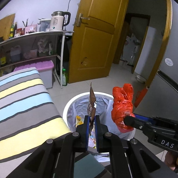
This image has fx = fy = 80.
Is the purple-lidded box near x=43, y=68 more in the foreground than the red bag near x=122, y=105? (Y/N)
N
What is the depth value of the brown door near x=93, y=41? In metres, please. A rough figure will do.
Roughly 1.01 metres
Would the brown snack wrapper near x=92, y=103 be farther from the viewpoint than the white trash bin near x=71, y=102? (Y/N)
N
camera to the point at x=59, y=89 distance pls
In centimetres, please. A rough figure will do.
Roughly 108 centimetres
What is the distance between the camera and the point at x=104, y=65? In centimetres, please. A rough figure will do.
Roughly 142 centimetres
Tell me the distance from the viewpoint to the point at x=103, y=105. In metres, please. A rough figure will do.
Roughly 0.37 metres
